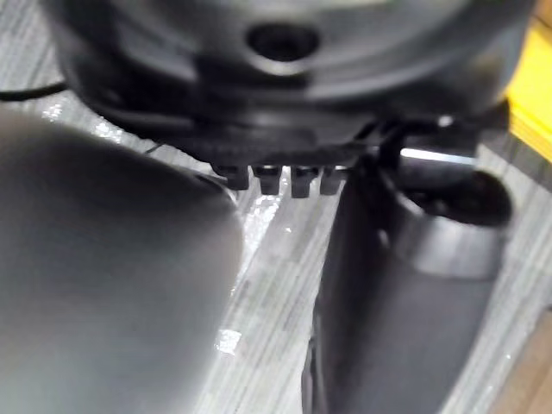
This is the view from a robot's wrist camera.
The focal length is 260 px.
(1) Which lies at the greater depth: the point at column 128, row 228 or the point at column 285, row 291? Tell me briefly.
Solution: the point at column 285, row 291
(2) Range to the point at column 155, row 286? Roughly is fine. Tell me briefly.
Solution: Depth: 7 cm.
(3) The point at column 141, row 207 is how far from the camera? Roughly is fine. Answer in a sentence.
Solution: The depth is 8 cm.
